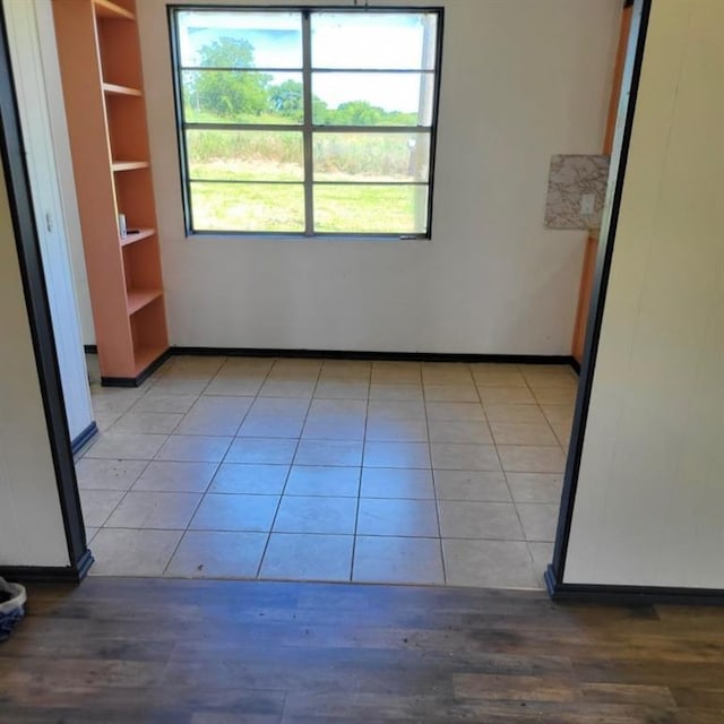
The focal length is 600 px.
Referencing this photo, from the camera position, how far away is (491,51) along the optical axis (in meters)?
3.62

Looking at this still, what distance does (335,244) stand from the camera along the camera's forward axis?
159 inches

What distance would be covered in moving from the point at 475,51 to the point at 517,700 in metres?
3.44

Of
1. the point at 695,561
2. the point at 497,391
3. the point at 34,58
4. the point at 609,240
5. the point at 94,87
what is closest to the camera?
the point at 609,240

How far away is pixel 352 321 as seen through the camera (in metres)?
4.22

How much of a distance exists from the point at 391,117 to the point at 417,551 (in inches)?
109

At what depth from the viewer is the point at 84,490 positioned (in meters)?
2.62

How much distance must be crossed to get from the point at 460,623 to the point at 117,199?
10.8 feet

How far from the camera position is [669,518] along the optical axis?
6.30ft

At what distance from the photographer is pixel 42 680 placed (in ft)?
5.57

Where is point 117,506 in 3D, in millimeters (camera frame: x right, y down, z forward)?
(-1024, 603, 2504)

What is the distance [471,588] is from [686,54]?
1.70 meters

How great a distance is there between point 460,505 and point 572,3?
299 cm

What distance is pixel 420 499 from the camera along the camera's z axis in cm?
260

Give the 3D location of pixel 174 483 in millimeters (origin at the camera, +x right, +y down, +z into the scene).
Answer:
(-839, 545, 2684)

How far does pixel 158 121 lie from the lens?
12.5 ft

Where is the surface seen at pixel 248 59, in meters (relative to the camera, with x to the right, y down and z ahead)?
(-0.71, -1.89, 3.73)

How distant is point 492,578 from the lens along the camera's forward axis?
2119mm

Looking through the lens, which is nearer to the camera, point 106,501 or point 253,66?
point 106,501

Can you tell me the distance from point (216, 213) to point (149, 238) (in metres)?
0.48

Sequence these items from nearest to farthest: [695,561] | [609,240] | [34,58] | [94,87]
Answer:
[609,240] → [695,561] → [34,58] → [94,87]

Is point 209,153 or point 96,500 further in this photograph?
point 209,153

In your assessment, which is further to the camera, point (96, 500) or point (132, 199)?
point (132, 199)
